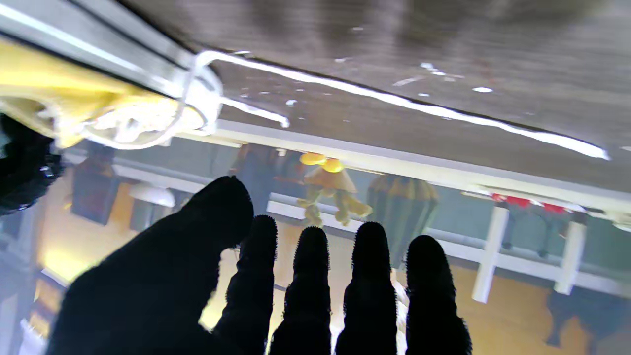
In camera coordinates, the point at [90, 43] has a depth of 11.6 centimeters.
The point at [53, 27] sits 10.1 centimeters from the camera.
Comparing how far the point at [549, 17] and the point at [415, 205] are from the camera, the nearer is the point at [549, 17].
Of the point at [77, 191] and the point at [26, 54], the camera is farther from the point at [77, 191].
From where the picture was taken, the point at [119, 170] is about 66.4 centimeters away.
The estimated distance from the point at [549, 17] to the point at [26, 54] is 17.7 centimeters.
